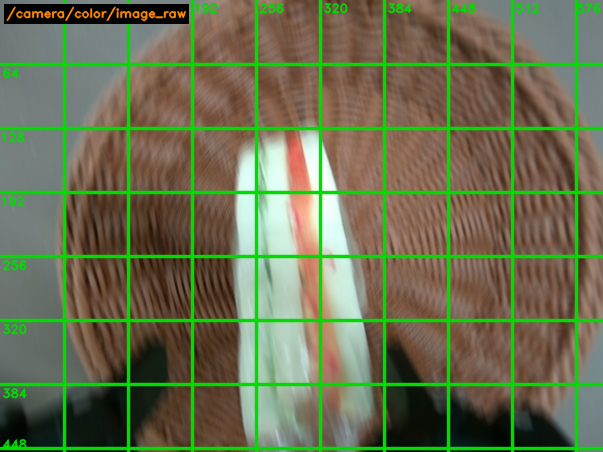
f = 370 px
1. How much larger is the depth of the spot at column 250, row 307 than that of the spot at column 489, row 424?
4.8cm farther.
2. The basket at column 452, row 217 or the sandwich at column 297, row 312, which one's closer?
The sandwich sits closer.
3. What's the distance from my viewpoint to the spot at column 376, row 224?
23.4cm from the camera.
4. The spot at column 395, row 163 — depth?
Its depth is about 22.8cm.
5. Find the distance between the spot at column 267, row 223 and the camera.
Looks like 16.8cm.
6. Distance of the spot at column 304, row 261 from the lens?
The camera is 15.4cm from the spot at column 304, row 261.
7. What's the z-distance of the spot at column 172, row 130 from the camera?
Maybe 20.9cm.
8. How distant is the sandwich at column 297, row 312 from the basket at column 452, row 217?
~13.8cm
